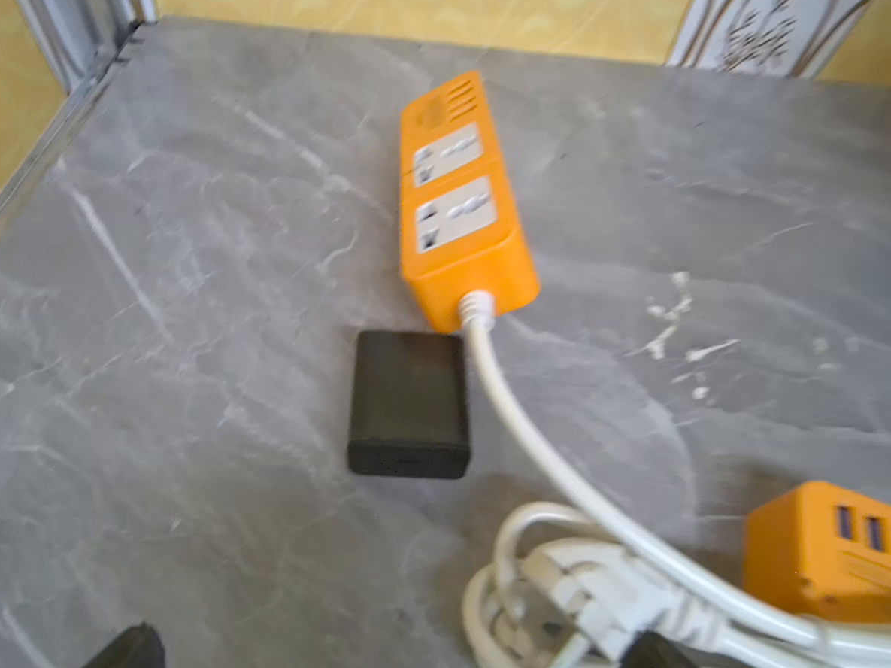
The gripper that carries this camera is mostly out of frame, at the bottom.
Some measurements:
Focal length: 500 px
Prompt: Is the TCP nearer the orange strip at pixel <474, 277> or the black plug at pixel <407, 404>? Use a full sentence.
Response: Weighing the orange strip at pixel <474, 277> against the black plug at pixel <407, 404>, the one closer to the hand is the black plug.

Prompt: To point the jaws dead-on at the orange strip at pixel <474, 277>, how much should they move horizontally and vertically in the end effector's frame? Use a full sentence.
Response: The sideways and vertical offset from the gripper's axis to the orange strip at pixel <474, 277> is 37 mm to the right and 28 mm up.

